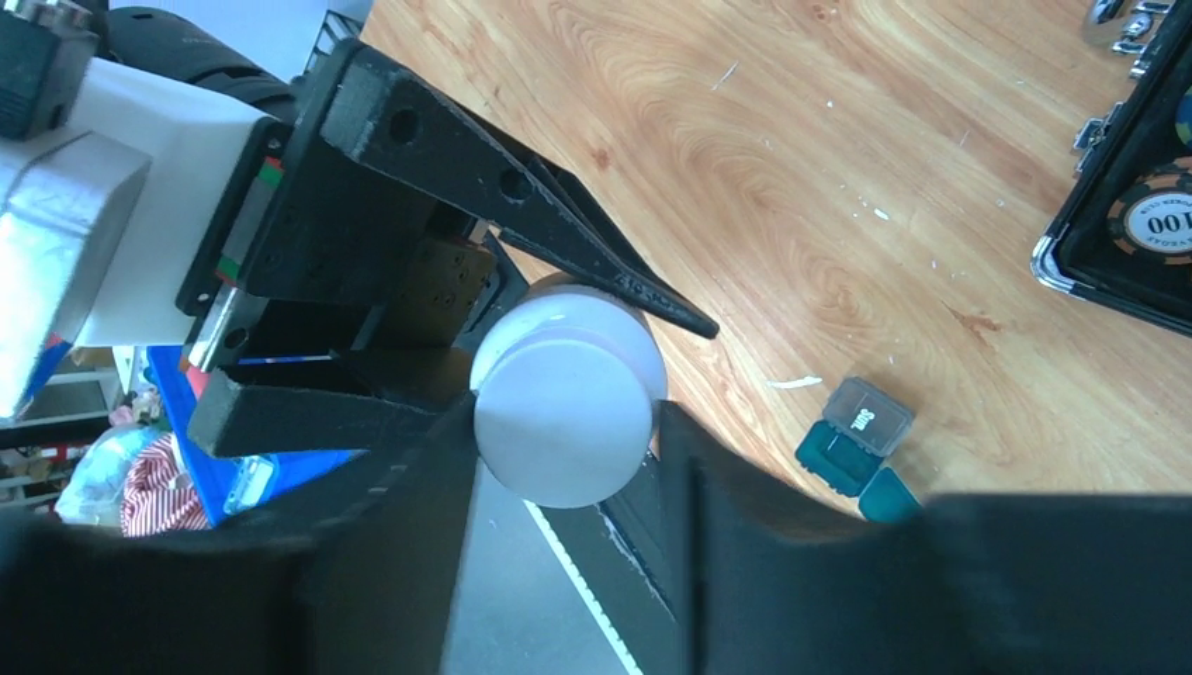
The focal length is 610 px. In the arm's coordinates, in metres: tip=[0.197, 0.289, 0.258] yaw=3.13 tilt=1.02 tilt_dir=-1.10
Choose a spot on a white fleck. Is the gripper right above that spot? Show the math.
White fleck: pixel (808, 380)
Spot straight below the gripper: (565, 407)
Error right in the picture: about -0.018 m, after correcting for the viewing angle (in raw pixels, the point is right of the landing spot)
Error up in the picture: about -0.014 m, after correcting for the viewing angle (in raw pixels, the point is above the landing spot)
Picture right, in the arm's axes = (cos(yaw), sin(yaw)) = (cos(3.13), sin(3.13)) = (-1.000, 0.012)
Picture up, in the arm's axes = (-sin(yaw), cos(yaw)) = (-0.012, -1.000)
Move = error right * picture right + error up * picture up = -0.018 * (-1.000, 0.012) + (-0.014) * (-0.012, -1.000) = (0.018, 0.014) m
New position = tip + move = (0.197, 0.289) + (0.018, 0.014) = (0.215, 0.303) m
Distance to move = sqrt(0.018^2 + 0.014^2) = 0.023 m
Lined up (within 0.02 m)? 0.023 >= 0.02, so no
